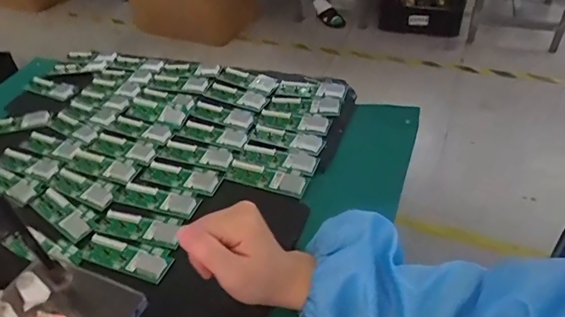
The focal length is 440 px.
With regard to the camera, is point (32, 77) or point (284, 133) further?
point (32, 77)

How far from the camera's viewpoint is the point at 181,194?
51.1cm

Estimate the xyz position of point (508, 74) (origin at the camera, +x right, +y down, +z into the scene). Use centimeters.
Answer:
(119.8, -44.8, 234.2)

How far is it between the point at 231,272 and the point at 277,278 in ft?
0.127

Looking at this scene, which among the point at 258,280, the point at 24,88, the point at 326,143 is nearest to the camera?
the point at 258,280

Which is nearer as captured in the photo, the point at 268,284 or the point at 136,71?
the point at 268,284

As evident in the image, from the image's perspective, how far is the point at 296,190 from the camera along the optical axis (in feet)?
1.654

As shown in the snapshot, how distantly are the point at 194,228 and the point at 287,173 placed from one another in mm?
215

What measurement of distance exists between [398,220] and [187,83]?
2.662ft

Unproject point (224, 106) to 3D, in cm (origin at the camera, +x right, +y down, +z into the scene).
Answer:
(-8.4, -7.5, 63.6)

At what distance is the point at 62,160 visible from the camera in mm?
576

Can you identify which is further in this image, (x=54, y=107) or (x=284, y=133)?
(x=54, y=107)

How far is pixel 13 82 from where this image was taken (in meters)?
0.749

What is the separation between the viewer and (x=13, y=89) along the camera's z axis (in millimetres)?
732

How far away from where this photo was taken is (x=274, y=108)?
619 millimetres

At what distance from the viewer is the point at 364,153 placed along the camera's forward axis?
0.593 m

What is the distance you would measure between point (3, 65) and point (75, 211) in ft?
5.290

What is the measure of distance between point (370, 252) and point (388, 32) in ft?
7.488

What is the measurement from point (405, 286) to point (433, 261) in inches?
41.21

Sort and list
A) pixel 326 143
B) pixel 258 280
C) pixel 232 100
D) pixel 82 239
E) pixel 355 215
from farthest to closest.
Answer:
pixel 232 100 → pixel 326 143 → pixel 82 239 → pixel 355 215 → pixel 258 280

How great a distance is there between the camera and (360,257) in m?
0.346

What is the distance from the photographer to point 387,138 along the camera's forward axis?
0.600 meters

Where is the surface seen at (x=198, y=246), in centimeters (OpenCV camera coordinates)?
(-6.1, 6.3, 31.8)
